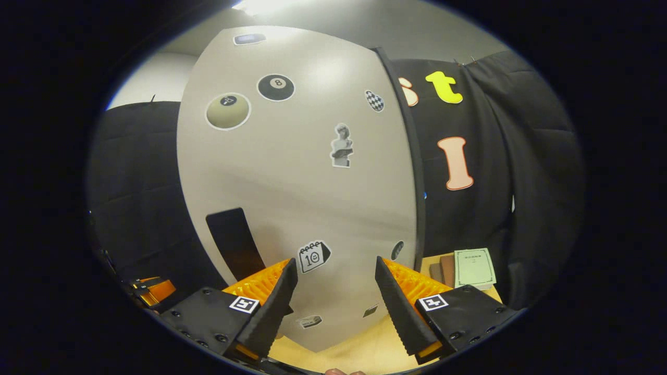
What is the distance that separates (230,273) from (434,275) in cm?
78.6

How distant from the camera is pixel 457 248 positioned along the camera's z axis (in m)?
0.796

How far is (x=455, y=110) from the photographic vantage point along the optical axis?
0.677 meters

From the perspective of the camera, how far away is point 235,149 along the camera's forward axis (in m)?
0.125

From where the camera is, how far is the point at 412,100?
2.554ft

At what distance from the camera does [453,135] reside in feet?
2.369

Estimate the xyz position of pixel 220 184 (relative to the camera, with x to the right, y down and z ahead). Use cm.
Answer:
(-9.7, -0.7, 11.9)

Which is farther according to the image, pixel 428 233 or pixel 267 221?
pixel 428 233

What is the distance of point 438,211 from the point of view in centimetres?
82.5

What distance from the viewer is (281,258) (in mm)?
157

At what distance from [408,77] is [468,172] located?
2.488ft

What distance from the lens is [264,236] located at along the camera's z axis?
14.6cm

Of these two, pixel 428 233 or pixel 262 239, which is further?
pixel 428 233

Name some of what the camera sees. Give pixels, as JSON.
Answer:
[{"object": "dark handle", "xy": [233, 244]}, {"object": "small booklet", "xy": [473, 266]}]

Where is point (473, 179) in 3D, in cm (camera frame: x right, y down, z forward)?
(78.8, -7.5, 69.7)

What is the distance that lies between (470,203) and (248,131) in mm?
1059

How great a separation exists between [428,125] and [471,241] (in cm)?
83.6
